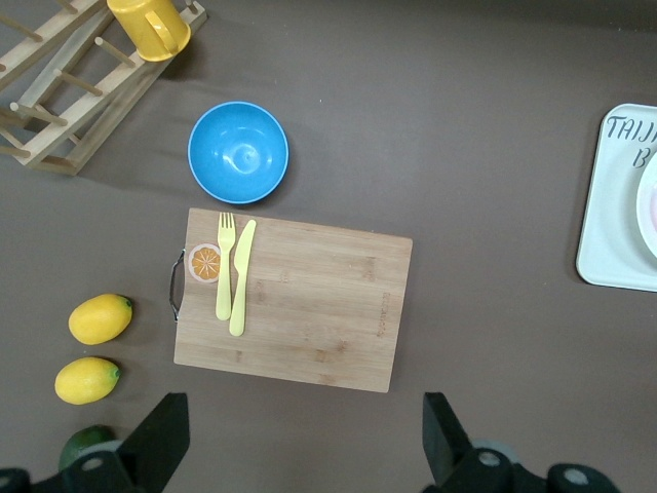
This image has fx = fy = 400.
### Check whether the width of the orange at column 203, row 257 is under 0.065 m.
yes

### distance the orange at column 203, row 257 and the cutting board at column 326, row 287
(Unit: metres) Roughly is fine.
0.19 m

